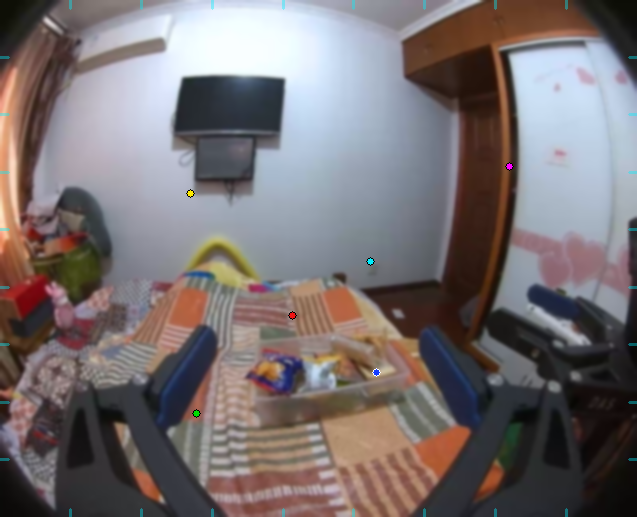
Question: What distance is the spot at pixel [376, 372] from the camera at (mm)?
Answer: 368

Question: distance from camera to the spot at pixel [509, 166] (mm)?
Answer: 961

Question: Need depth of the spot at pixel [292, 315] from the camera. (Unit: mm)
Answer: 794

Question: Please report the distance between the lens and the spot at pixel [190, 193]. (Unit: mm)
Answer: 1448

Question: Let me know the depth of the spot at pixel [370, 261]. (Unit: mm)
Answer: 2079

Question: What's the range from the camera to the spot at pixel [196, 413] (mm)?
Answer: 337

